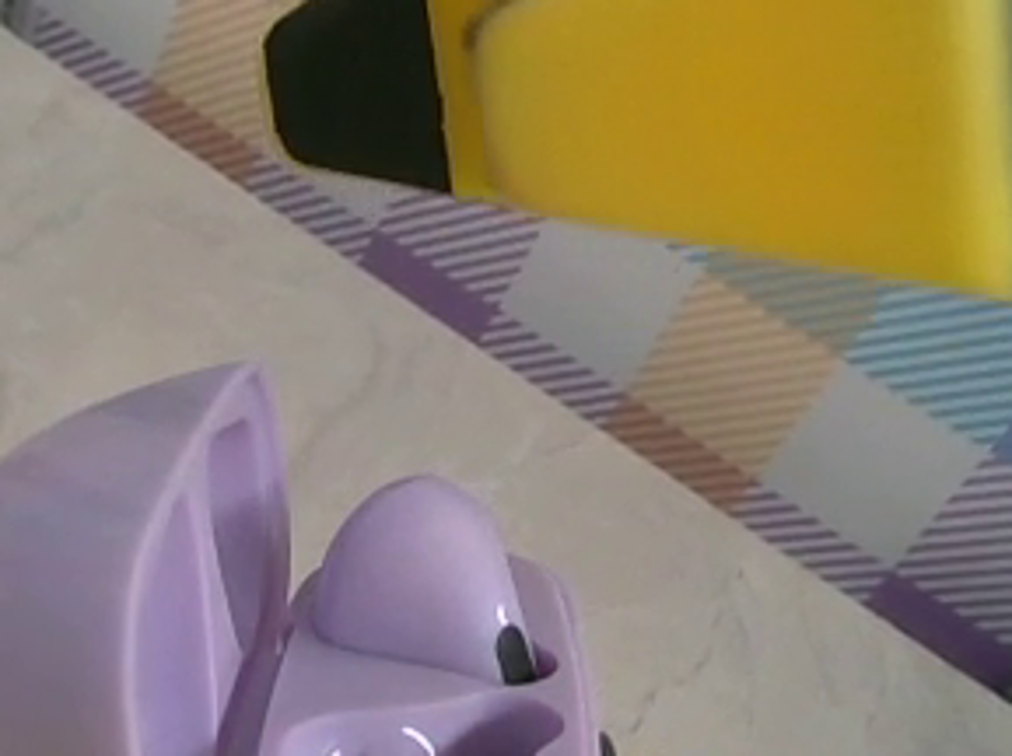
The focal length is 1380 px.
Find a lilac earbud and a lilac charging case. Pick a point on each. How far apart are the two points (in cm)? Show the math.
Lilac earbud: at (414, 582), depth ≈ 8.6 cm
Lilac charging case: at (376, 740), depth ≈ 7.7 cm
Offset across the image ≈ 0.8 cm
Depth offset = 8.6 − 7.7 = 0.9 cm
Straight-line distance = √(offset across the image² + depth offset²) = √(0.8² + 0.9²) = 1.2 cm
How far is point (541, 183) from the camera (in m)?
0.102
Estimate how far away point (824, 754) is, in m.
0.582
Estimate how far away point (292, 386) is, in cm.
63.8
